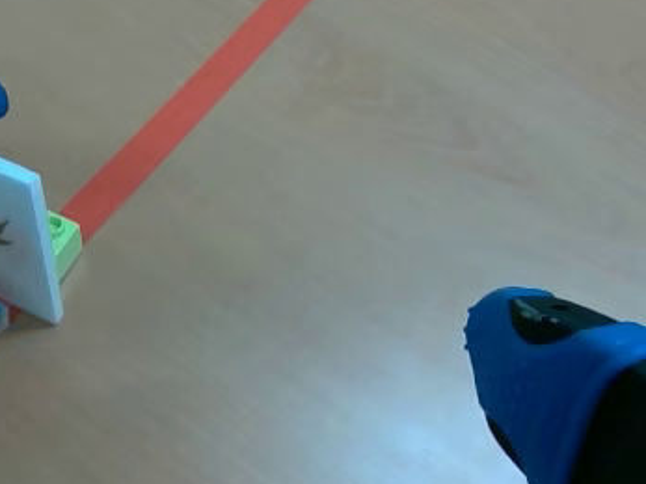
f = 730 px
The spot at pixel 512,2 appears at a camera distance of 0.45 metres.
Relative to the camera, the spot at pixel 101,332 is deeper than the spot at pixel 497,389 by 0.20 metres.
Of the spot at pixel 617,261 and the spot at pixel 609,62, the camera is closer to the spot at pixel 617,261.
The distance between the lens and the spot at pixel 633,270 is 0.36 metres.
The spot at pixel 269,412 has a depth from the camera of 0.30 metres.
